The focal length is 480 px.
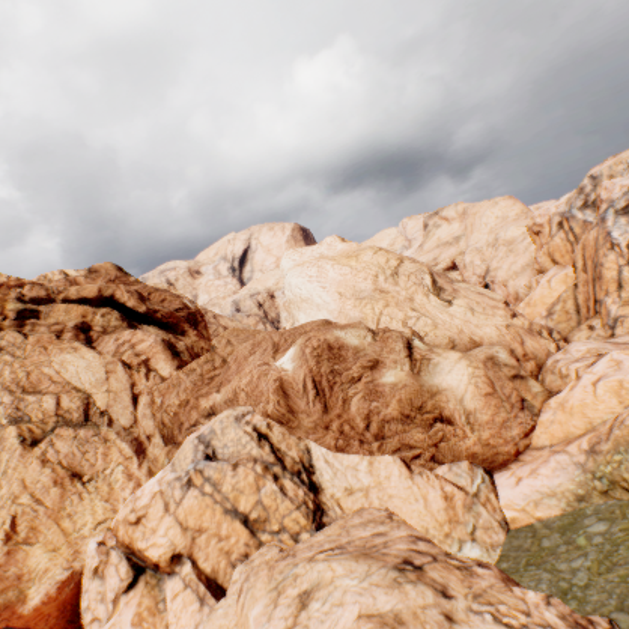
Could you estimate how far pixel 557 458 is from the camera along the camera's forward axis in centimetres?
2740

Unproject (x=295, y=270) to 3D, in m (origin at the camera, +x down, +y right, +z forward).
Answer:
(-4.11, -1.80, 44.24)

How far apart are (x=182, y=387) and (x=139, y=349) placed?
6.68 meters

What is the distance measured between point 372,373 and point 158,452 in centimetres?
1560

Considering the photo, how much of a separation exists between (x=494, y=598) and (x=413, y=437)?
2332cm

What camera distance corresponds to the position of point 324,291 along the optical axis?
4086 centimetres

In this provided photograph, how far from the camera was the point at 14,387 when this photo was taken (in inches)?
1222

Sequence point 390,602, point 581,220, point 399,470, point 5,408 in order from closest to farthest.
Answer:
point 390,602 < point 399,470 < point 5,408 < point 581,220

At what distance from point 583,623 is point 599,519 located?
21653 mm

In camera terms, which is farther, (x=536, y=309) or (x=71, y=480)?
(x=536, y=309)

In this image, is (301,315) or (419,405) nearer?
(419,405)

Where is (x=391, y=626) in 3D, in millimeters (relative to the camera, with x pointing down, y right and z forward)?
(3615, 888, 5777)

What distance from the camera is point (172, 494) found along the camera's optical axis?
25.6 metres

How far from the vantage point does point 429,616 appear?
19.3 ft

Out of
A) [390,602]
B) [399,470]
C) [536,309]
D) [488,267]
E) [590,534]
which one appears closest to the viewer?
[390,602]

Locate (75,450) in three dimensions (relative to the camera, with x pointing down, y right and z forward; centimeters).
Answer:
(846, -1488, 2997)

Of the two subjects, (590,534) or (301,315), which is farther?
(301,315)

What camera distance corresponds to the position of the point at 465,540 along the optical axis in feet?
83.1

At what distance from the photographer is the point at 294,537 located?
24719 millimetres

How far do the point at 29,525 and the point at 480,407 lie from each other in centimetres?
2658

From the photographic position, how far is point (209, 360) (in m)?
37.8

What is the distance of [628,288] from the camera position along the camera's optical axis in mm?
38548

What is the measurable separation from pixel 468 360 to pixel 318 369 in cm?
971
